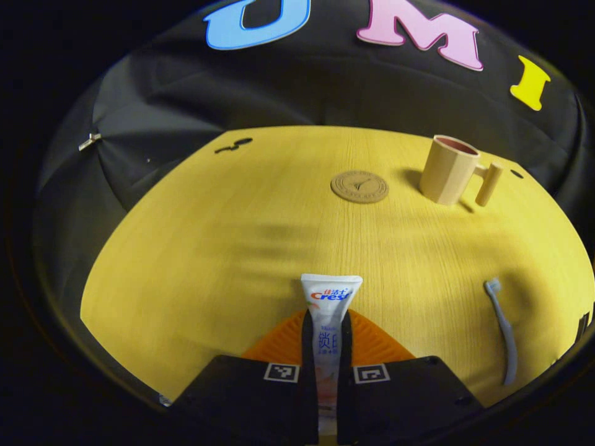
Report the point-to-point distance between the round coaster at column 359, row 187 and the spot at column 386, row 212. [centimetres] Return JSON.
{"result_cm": 6.9}
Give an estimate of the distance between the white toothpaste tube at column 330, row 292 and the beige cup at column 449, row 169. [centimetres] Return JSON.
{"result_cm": 25.7}
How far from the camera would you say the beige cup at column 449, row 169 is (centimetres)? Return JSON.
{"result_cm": 21.5}
